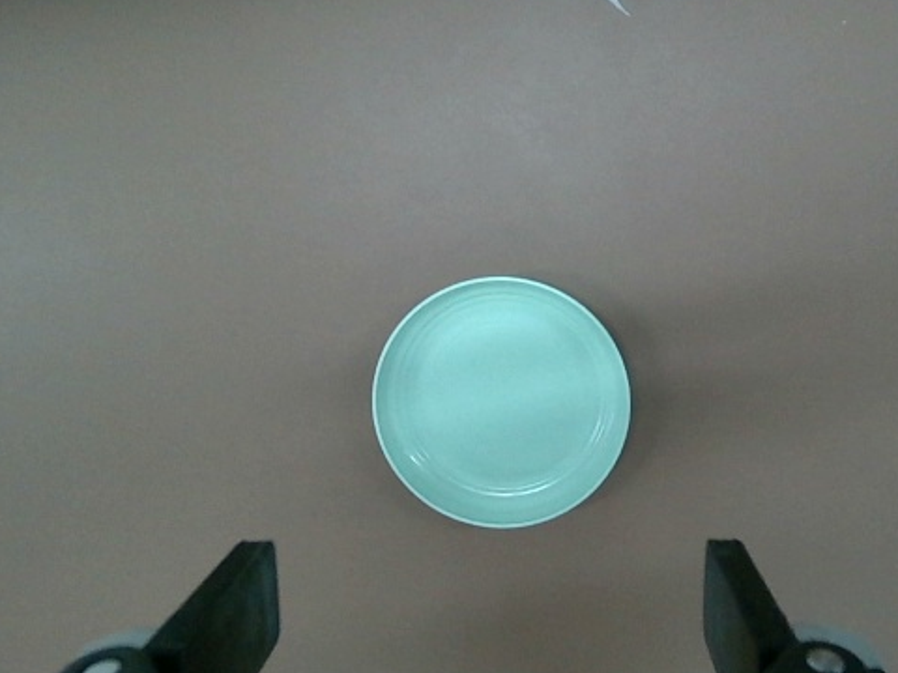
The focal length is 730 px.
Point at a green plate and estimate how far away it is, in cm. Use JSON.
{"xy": [502, 382], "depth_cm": 57.4}
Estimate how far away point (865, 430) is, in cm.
57.0
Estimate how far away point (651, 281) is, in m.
0.565
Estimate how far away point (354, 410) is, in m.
0.584
